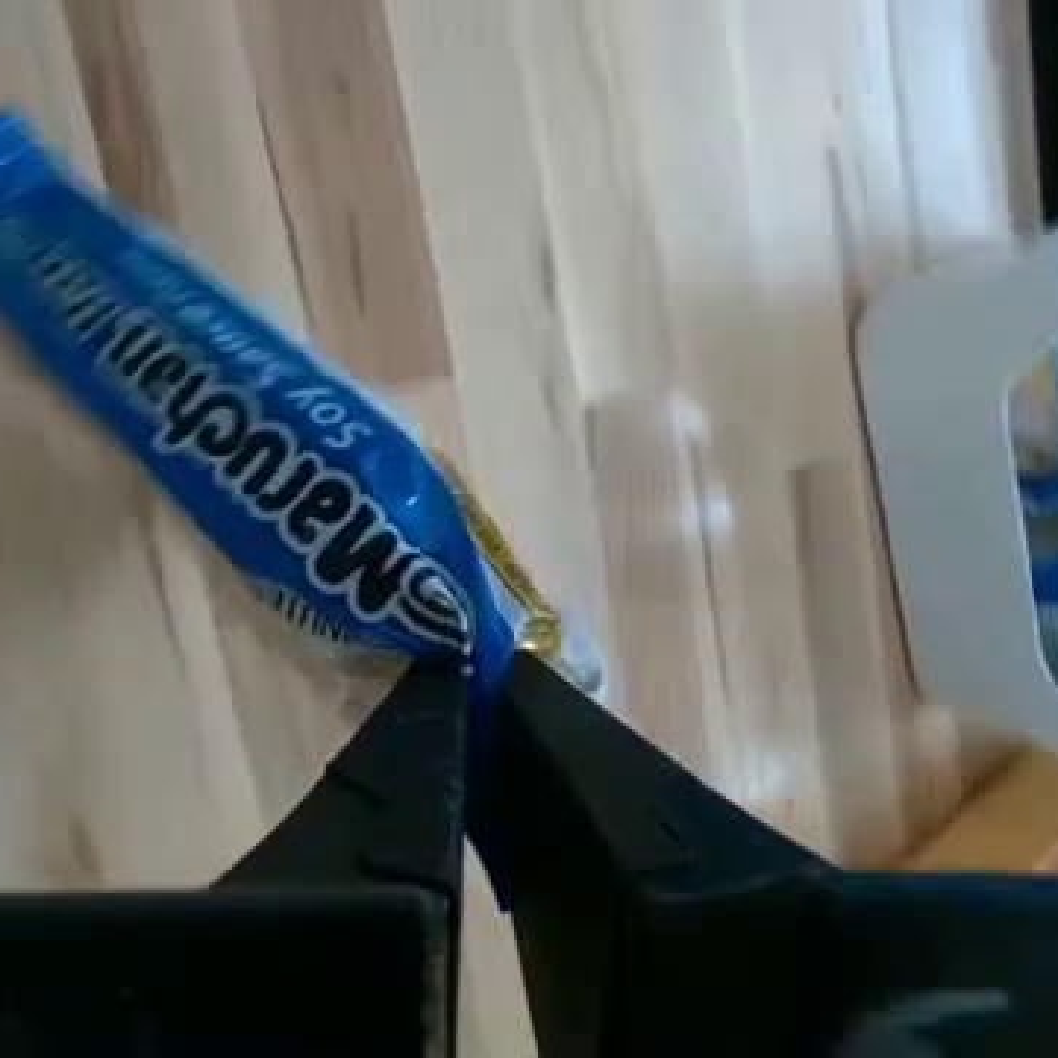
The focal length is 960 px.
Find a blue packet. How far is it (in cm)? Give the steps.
Position in the image: (204, 430)
Endpoints: (159, 481), (297, 345)
Size in the image = √((297 - 159)² + (481 - 345)²) = 194 px
Actual size ≈ 2.4 cm
Distance = focal length · actual size / size in the image = 960 · 2.4 / 194 = 11.9 cm
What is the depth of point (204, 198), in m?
0.24
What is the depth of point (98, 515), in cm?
23.6
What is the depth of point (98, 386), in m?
0.12
